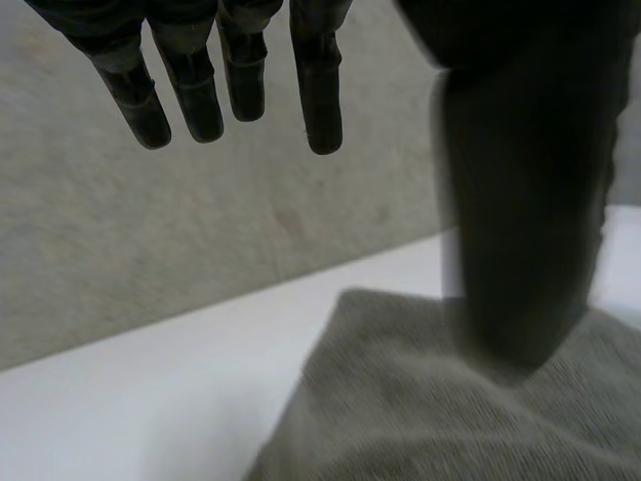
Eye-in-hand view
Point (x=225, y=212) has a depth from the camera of 63.6 cm.
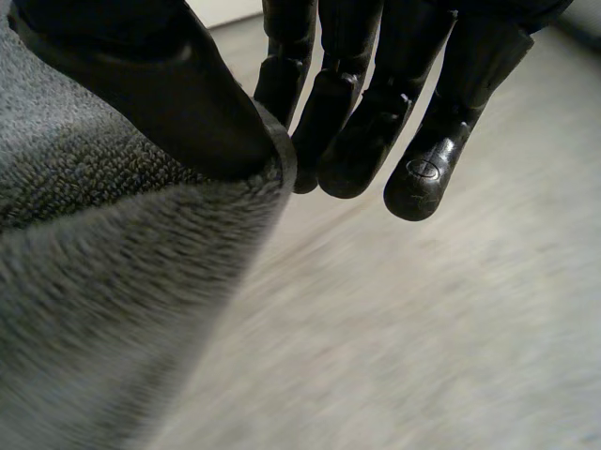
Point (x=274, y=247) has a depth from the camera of 61.7 cm.
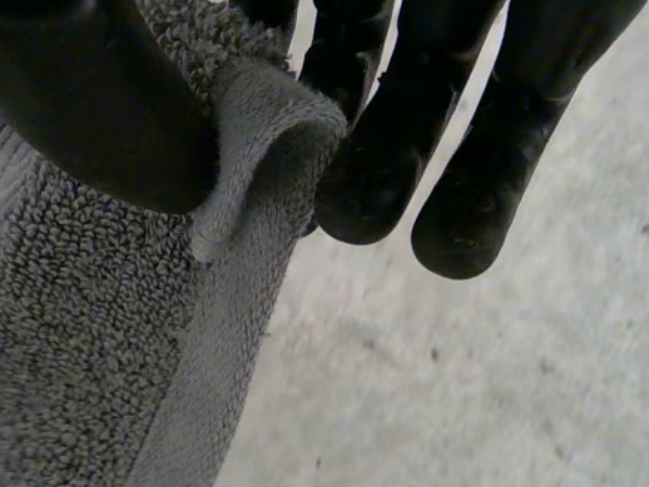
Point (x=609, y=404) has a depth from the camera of 56.5 cm.
